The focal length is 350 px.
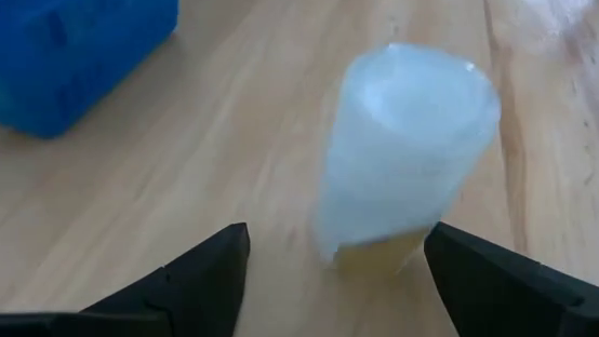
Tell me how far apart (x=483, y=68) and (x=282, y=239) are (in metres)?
0.124

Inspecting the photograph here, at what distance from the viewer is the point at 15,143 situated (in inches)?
4.55

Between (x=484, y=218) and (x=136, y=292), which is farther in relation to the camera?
(x=484, y=218)

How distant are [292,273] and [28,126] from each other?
97mm

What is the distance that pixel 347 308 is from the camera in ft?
0.311

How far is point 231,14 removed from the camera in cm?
16.6

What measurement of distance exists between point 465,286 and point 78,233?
4.14 inches

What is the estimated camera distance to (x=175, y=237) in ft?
0.334

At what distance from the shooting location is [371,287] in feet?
0.324

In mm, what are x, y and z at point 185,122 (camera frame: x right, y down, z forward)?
(-41, -16, 126)

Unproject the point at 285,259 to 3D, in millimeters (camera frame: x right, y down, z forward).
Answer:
(-4, 26, 101)

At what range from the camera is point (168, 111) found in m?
0.129

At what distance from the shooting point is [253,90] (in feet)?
0.455

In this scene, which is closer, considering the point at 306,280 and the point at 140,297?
the point at 140,297

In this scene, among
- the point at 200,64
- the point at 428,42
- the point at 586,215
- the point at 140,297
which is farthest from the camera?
the point at 428,42

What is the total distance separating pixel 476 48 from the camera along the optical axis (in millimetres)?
168

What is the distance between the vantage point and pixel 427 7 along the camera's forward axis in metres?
0.185

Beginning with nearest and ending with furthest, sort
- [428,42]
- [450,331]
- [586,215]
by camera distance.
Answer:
1. [450,331]
2. [586,215]
3. [428,42]

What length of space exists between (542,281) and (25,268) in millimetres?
120

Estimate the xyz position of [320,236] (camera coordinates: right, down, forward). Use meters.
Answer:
(0.006, 0.020, 0.103)

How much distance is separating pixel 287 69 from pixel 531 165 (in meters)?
0.102
